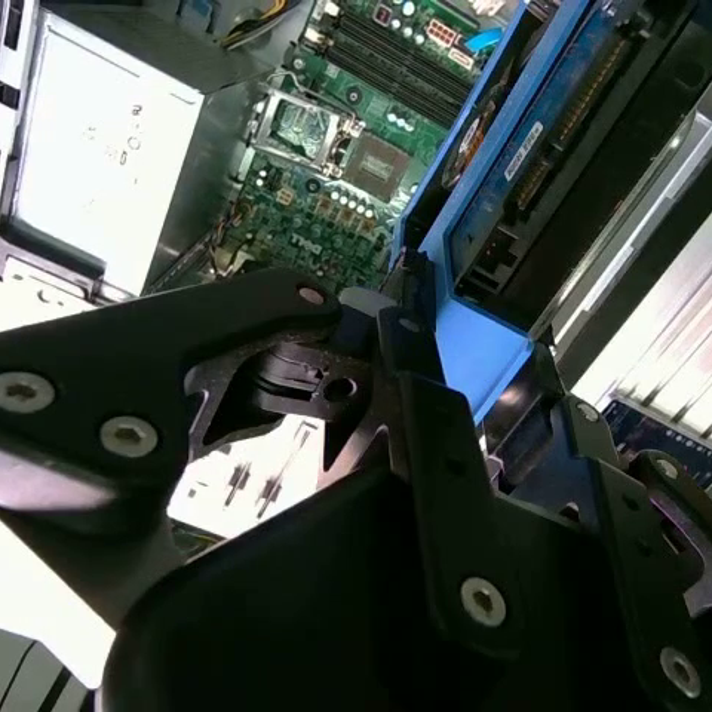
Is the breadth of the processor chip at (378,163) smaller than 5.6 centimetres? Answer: Yep.
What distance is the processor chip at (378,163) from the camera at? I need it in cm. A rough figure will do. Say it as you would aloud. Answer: Forty-four centimetres.
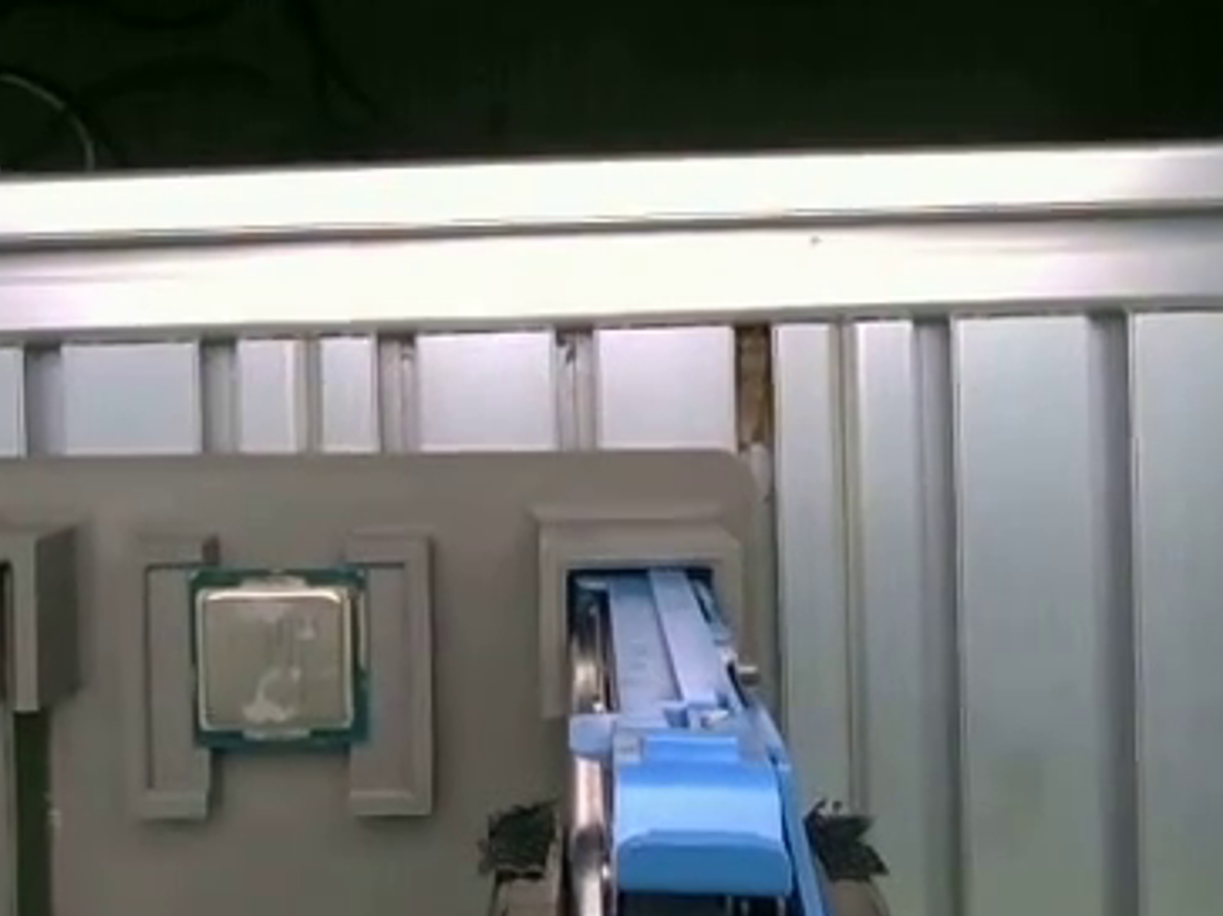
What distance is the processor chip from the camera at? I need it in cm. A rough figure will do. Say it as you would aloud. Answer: Twenty-eight centimetres.
